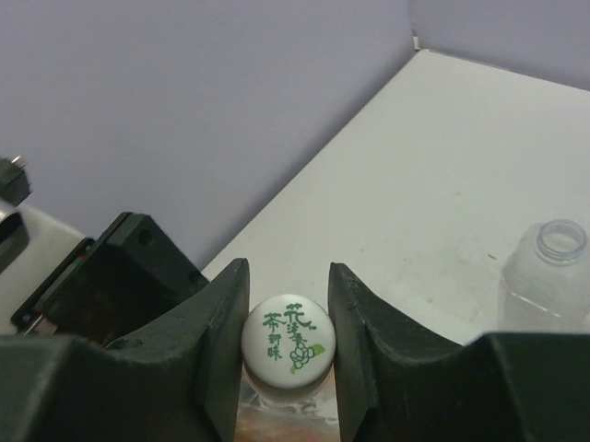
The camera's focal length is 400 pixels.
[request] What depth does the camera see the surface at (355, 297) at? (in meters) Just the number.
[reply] 0.104
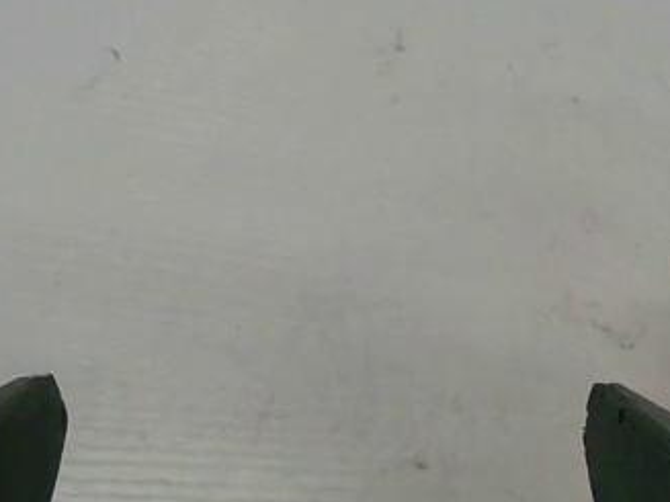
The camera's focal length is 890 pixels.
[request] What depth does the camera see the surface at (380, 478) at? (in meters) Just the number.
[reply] 0.249
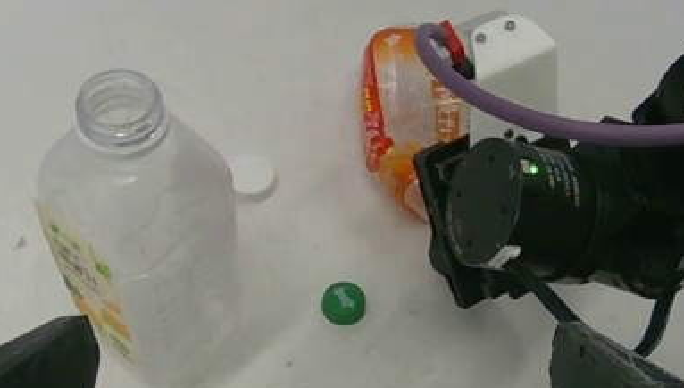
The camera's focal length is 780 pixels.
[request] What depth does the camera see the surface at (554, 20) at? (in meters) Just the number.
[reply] 0.738
